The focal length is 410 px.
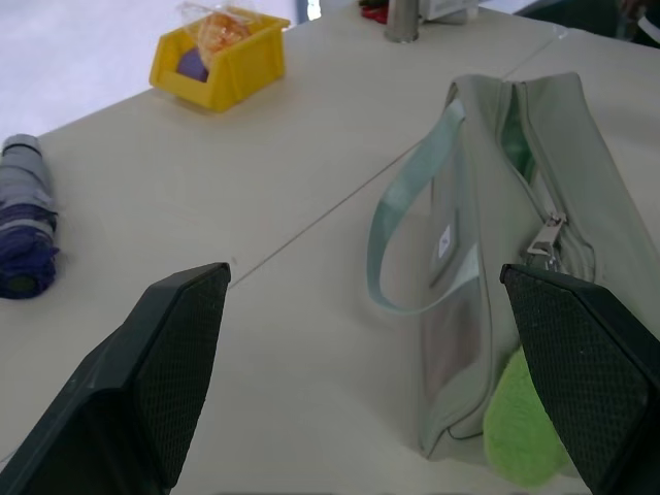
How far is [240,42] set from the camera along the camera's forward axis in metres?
0.533

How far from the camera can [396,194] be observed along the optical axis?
305 mm

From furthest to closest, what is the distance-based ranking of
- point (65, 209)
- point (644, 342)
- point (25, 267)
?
point (65, 209) → point (25, 267) → point (644, 342)

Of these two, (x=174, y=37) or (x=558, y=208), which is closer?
(x=558, y=208)

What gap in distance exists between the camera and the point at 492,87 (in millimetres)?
272

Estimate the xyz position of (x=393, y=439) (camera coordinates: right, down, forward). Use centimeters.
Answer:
(4.0, 12.1, 25.9)

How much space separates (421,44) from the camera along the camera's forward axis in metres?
0.695

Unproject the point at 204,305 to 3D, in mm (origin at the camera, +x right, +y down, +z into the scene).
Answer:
(-25, 11, 83)

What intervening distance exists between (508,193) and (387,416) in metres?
0.162

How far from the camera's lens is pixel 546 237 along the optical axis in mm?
186

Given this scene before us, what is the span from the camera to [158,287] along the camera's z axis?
77 millimetres

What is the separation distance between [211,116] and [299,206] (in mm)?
231

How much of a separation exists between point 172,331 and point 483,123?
23.8 centimetres

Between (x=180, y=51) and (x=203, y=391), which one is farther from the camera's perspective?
(x=180, y=51)

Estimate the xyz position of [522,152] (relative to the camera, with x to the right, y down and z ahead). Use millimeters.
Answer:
(119, -61, 251)

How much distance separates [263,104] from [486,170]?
1.384 feet

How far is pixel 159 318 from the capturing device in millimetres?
67

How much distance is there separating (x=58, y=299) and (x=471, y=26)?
2.573 ft

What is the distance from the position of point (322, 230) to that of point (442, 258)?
16.0 centimetres

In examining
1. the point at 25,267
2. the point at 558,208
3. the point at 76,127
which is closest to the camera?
the point at 558,208

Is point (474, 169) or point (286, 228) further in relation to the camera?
point (286, 228)

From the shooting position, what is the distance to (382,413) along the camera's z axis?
0.272 m

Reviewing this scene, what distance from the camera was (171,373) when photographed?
0.221 feet
